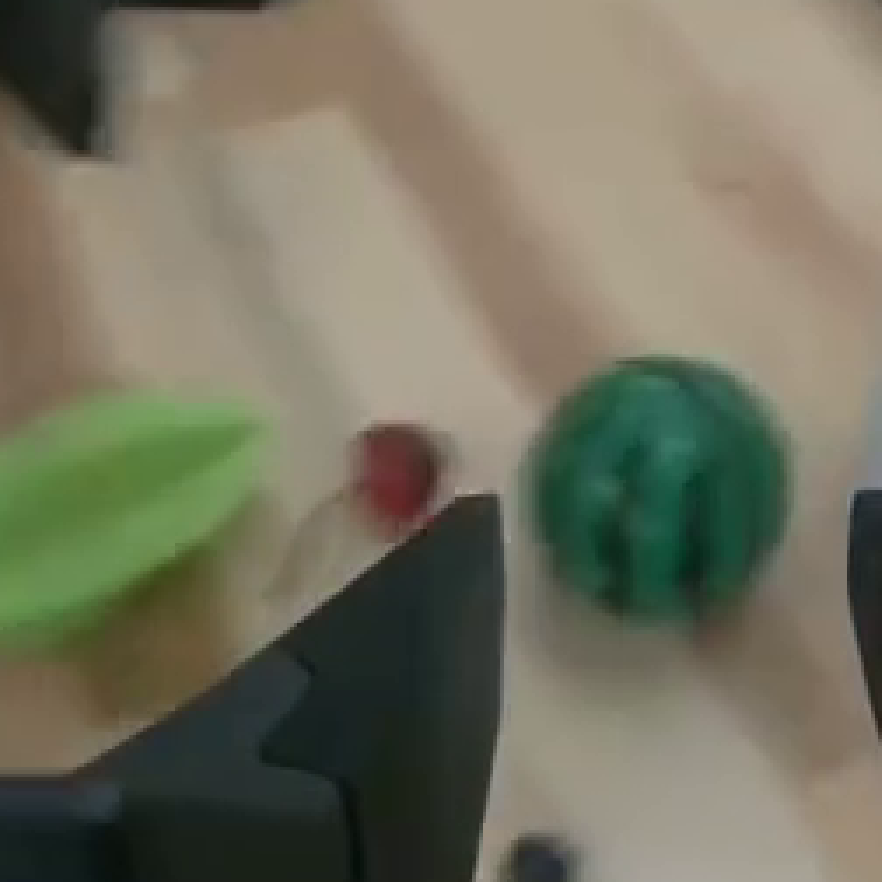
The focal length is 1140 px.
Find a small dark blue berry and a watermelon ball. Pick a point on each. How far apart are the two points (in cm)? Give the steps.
Small dark blue berry: at (540, 862), depth ≈ 23.2 cm
Watermelon ball: at (656, 484), depth ≈ 24.0 cm
Gap in the image plane ≈ 8.0 cm
Depth gap = 24.0 − 23.2 = 0.8 cm
Total distance = √(gap in the image plane² + depth gap²) = √(8.0² + 0.8²) = 8.0 cm
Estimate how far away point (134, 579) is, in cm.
25.3
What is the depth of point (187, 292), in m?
0.338
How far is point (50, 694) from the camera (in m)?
0.257
